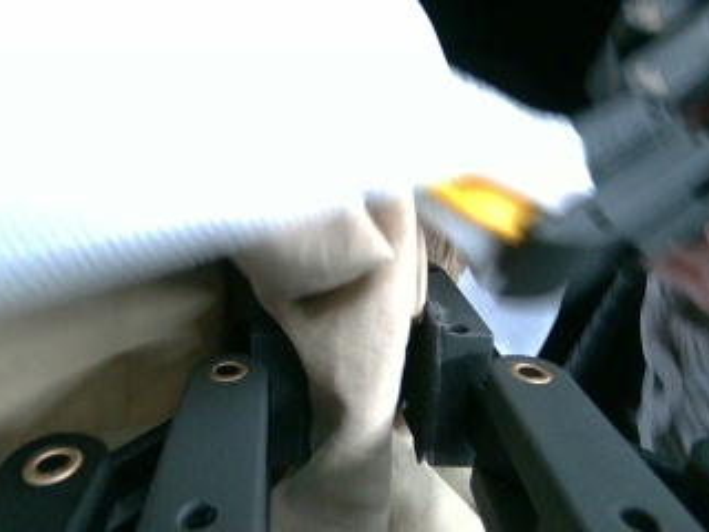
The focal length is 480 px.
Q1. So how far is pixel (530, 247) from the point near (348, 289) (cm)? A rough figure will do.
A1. around 6 cm

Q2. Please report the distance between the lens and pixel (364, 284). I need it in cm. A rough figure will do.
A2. around 8 cm

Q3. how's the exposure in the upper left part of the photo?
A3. overexposed, blown out to white

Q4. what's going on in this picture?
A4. a dark gripper is pinching a fold of beige fabric, with a bright white textured cloth above it and another blurry gripper-like device off to the right.

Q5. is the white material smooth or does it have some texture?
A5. it has a fine ribbed or mesh-like texture, visible along its lower part.

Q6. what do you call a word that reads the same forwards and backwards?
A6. a palindrome

